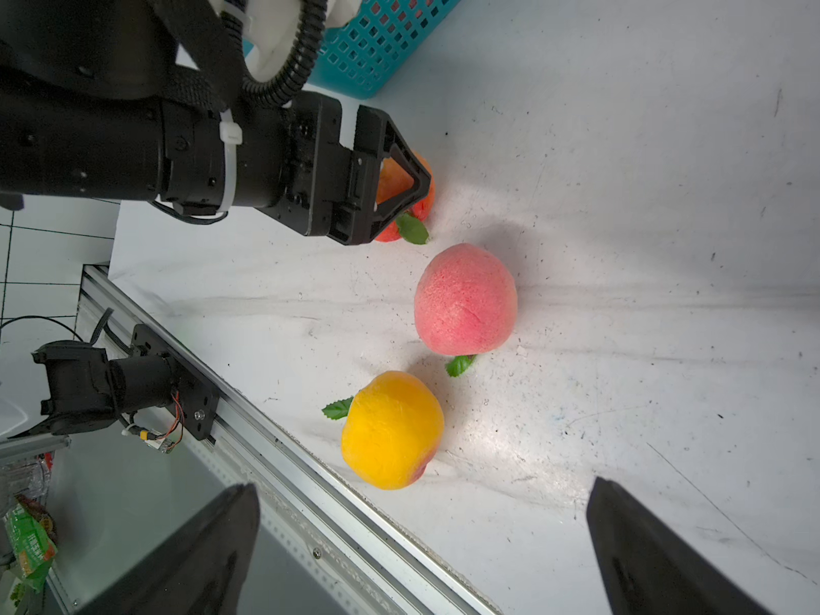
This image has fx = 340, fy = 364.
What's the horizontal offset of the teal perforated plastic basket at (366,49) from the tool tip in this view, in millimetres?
43 millimetres to the left, approximately.

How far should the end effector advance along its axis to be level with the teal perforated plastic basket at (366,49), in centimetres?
Roughly 25.1 centimetres.

